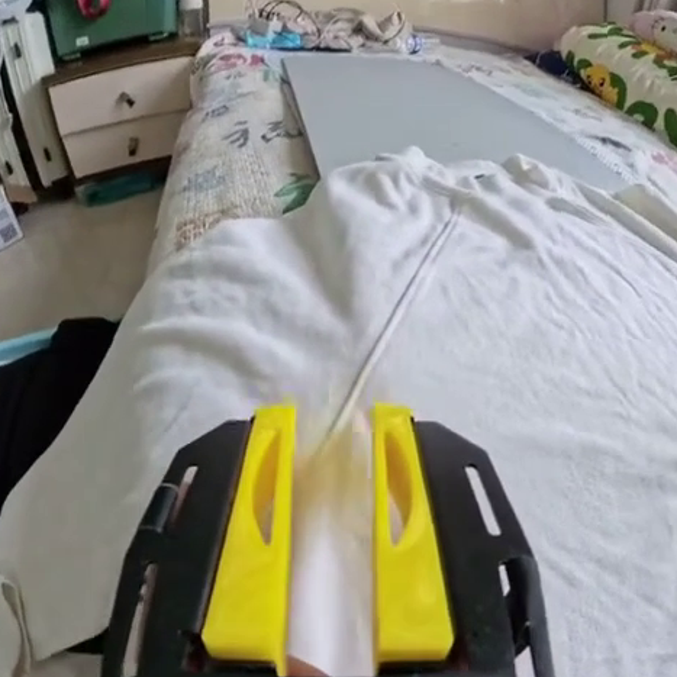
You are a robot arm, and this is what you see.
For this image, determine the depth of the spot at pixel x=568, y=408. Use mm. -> 305 millimetres
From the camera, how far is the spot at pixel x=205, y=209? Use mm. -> 587 millimetres
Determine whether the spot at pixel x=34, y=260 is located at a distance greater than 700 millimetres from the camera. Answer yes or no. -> yes
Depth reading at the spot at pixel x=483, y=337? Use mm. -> 360 millimetres
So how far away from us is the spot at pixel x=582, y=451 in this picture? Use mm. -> 275 millimetres
